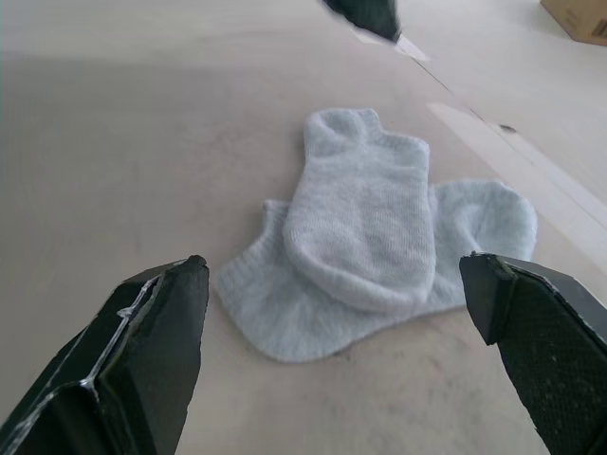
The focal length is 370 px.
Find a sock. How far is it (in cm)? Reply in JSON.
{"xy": [358, 237], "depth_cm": 20.1}
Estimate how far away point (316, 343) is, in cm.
16.1
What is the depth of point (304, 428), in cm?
13.9
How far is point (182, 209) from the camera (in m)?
0.20
